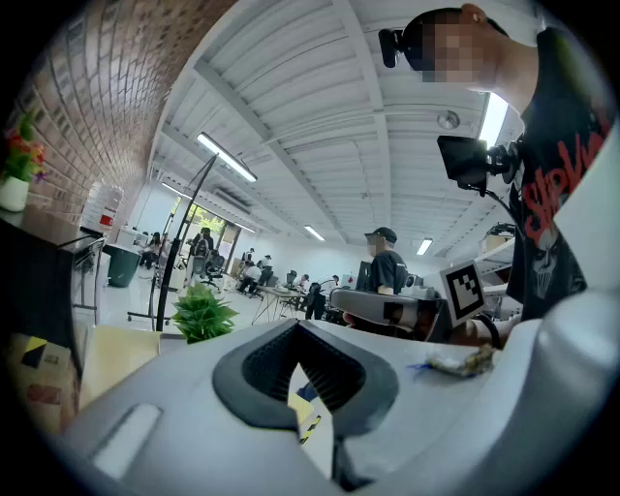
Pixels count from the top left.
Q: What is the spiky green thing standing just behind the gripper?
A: A leafy green plant
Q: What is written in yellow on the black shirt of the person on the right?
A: The lettering is red, not yellow.
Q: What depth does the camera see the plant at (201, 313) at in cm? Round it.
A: 32 cm
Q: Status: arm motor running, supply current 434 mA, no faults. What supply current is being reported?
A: 434 mA
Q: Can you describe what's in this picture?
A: A fisheye view from a gripper shows a bright open workspace with a brick wall, a white beamed ceiling, plants, a person close by on the right and more people working in the background.
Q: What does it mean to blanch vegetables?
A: Boil them briefly, then cool them in ice water.
